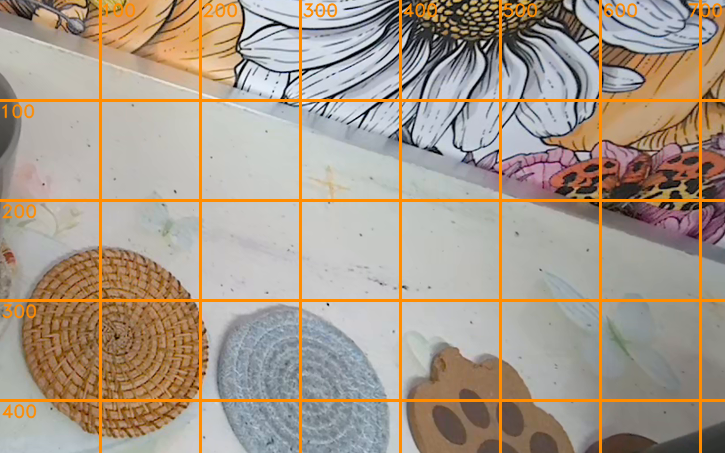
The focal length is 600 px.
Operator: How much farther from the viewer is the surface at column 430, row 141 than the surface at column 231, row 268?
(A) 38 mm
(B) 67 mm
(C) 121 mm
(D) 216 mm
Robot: D
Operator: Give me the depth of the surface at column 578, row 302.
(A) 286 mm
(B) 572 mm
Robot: B
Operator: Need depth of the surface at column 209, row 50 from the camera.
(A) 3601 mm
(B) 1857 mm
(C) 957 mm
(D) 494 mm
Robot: D
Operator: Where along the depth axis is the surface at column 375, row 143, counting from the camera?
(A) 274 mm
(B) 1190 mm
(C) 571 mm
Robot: C
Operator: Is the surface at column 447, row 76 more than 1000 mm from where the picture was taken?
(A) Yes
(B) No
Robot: B
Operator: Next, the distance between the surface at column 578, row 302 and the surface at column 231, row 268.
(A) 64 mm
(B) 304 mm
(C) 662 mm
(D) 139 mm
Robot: B
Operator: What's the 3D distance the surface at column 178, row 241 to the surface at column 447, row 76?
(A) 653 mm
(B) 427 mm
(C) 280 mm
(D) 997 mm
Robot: C
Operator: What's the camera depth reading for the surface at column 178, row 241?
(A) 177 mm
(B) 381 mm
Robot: B
